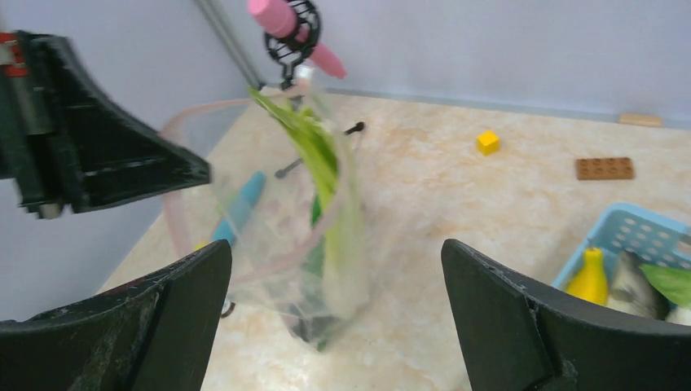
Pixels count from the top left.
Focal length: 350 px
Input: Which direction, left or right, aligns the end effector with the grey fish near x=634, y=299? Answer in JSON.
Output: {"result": "right"}
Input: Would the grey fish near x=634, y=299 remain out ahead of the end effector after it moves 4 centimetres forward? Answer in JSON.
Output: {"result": true}
